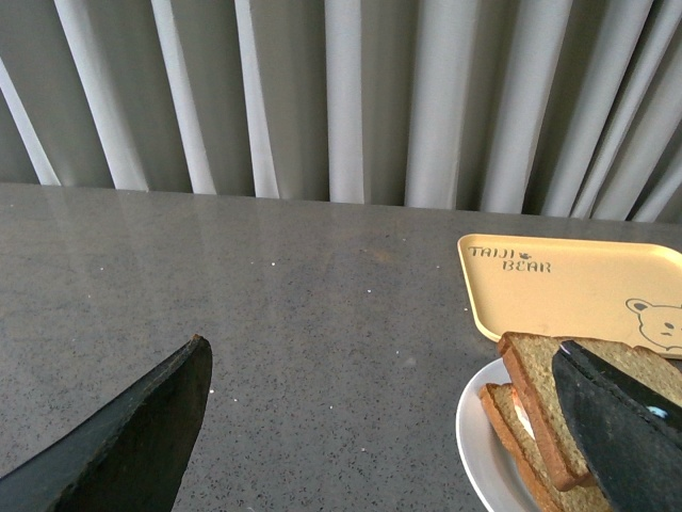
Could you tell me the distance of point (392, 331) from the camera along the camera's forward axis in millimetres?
458

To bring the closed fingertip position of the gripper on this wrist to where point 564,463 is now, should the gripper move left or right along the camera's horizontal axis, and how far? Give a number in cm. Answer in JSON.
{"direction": "right", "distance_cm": 12.6}

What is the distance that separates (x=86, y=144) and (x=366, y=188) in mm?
512

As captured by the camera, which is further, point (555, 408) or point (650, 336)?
point (650, 336)

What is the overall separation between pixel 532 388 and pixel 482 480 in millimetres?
72

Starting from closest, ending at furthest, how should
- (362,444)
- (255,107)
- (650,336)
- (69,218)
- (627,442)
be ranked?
(627,442), (362,444), (650,336), (255,107), (69,218)

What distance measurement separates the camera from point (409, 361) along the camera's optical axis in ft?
1.38

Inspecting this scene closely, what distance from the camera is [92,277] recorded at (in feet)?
1.79

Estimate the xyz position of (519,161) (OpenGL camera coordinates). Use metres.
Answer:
(0.271, 0.151, -0.642)

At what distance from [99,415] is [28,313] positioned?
524mm

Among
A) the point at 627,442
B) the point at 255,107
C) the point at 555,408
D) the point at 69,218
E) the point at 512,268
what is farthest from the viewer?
the point at 69,218

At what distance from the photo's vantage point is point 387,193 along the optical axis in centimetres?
75.0

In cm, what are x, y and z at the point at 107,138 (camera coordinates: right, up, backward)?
(-39.5, 20.8, -71.2)

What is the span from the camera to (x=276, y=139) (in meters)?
0.66

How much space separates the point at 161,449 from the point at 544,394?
281 millimetres

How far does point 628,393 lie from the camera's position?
0.258 ft

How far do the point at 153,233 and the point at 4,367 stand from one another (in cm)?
28.4

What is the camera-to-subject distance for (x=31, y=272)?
21.95 inches

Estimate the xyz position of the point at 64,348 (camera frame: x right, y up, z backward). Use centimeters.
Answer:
(-28.6, -9.0, -43.5)

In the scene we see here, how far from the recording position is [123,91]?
67.1 centimetres

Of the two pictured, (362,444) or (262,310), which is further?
(262,310)

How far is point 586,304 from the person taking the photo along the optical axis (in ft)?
1.62

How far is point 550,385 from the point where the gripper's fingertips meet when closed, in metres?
0.25

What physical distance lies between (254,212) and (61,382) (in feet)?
1.28

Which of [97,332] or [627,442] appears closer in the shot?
[627,442]

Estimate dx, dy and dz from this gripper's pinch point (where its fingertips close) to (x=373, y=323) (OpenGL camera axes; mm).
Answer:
(27, -47, -367)

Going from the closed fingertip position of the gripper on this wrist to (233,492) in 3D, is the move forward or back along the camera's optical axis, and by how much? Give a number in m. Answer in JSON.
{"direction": "forward", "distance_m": 0.205}
